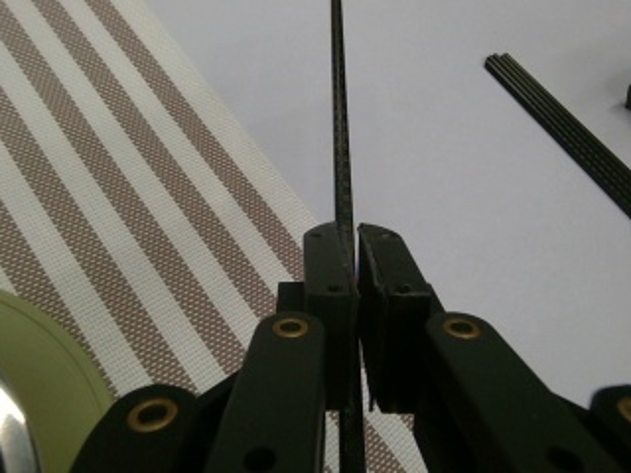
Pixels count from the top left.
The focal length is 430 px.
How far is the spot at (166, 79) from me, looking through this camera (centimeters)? 21.0 cm.
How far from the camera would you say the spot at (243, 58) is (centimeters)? 22.9 cm.
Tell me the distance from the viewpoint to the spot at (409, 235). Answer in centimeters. 20.7 cm.
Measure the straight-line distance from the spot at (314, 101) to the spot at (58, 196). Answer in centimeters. 13.1 cm.
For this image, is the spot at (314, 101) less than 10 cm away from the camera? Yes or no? No.
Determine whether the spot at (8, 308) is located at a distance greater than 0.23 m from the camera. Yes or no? No.
